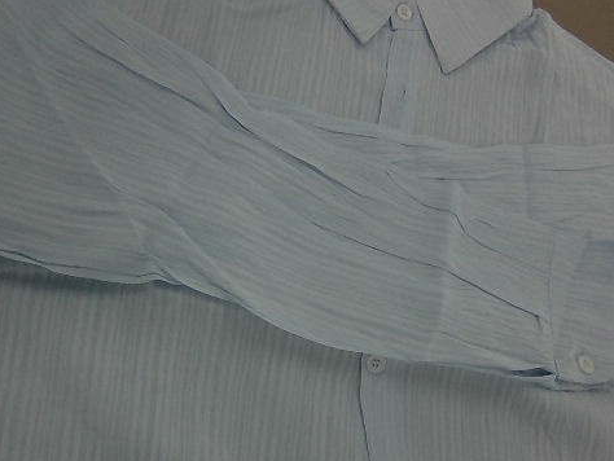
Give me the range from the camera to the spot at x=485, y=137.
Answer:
Somewhere near 43.8 centimetres.
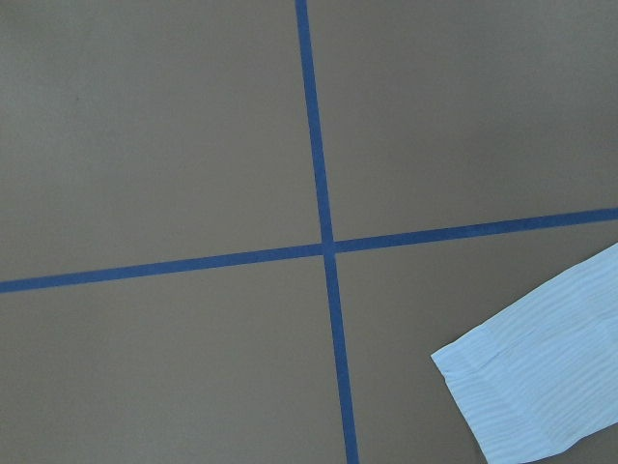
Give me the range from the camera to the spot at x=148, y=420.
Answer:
Somewhere near 38.1 centimetres.
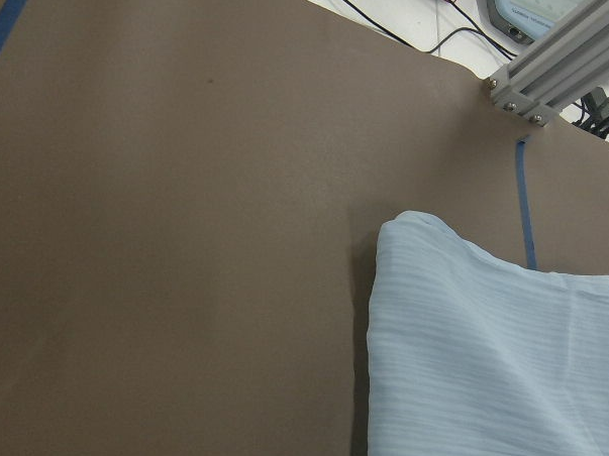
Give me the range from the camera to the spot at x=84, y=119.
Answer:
Somewhere near 26.6 centimetres.
